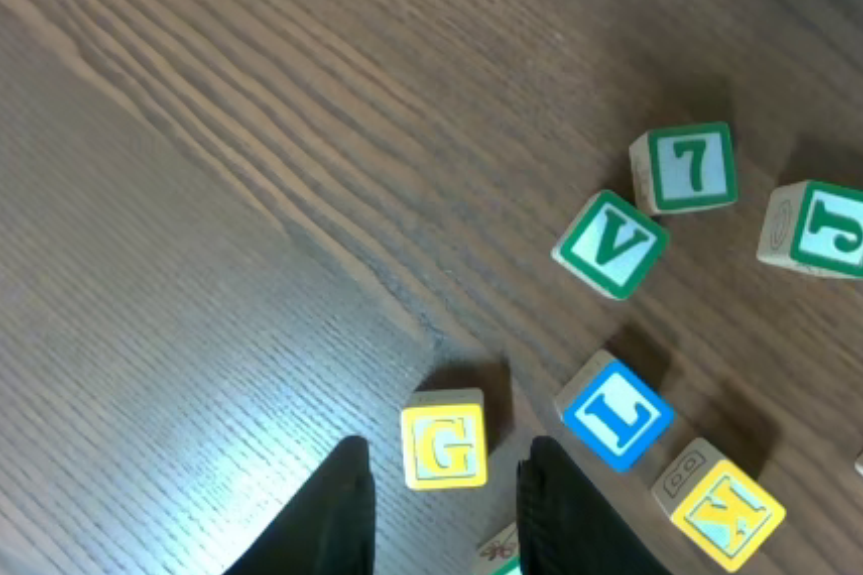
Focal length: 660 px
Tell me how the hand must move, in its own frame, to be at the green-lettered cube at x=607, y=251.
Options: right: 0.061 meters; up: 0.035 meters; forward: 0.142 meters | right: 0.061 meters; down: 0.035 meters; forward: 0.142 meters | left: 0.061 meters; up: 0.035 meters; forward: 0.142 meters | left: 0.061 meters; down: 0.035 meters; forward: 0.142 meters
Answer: right: 0.061 meters; down: 0.035 meters; forward: 0.142 meters
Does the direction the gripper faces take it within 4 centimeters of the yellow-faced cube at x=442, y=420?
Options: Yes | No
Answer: No
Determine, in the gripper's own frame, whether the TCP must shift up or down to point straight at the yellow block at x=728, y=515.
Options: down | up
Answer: down
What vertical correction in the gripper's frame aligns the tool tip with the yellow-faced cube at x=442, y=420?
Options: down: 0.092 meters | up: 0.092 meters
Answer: down: 0.092 meters
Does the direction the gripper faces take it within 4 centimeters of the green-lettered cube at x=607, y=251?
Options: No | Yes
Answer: No
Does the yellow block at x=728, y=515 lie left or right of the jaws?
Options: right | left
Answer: right
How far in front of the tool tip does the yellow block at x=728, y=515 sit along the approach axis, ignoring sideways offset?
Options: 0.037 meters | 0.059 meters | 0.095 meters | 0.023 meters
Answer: 0.095 meters
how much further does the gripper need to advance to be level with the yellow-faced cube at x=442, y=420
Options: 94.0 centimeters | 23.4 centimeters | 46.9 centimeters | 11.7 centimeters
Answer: 11.7 centimeters
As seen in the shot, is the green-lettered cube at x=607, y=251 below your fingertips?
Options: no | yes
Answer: no
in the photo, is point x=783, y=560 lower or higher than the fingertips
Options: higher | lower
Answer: lower
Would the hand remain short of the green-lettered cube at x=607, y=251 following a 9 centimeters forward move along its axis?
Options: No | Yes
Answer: Yes
